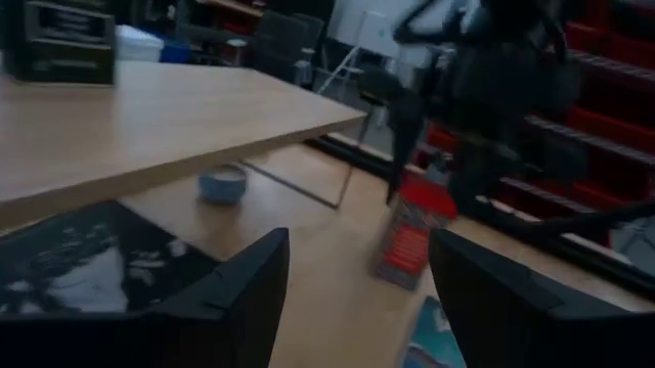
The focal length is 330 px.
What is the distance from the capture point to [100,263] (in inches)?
9.78

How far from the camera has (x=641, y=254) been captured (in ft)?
5.451

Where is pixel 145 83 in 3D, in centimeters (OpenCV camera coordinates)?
(-14.8, -8.4, 26.5)

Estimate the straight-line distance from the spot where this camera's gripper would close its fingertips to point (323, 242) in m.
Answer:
0.307

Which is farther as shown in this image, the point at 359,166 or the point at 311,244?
the point at 359,166

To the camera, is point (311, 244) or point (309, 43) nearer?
point (311, 244)

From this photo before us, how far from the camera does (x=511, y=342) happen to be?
66 mm

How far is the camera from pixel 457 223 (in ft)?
1.925

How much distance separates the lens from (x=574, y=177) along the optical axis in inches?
9.75

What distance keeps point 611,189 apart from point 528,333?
6.799ft

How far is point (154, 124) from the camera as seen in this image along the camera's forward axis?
199 mm

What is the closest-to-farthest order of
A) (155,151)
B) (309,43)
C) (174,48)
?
(155,151) < (174,48) < (309,43)

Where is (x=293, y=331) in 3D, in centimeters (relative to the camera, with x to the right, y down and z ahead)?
(-3.0, 12.1, 27.5)

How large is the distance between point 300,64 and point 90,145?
312.1 cm

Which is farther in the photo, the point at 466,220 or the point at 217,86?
the point at 466,220

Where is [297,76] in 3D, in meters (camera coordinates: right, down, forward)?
(-0.303, -1.037, 3.097)

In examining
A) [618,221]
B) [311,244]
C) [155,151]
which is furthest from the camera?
[618,221]

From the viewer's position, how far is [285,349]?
0.258 meters

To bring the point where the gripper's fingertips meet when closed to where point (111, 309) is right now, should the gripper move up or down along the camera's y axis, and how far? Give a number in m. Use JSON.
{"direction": "down", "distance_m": 0.063}

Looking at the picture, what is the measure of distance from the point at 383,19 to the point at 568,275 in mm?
4815

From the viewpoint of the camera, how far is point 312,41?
3299mm

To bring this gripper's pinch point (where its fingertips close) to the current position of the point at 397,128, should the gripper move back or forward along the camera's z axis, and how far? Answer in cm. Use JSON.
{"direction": "forward", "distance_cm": 15.6}

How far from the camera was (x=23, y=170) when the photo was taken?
0.123m

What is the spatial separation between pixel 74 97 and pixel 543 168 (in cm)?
32.5

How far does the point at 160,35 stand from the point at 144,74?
10.835ft

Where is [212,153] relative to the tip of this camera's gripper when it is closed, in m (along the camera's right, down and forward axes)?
(-0.079, -0.038, 0.085)

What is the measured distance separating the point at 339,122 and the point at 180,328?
334 millimetres
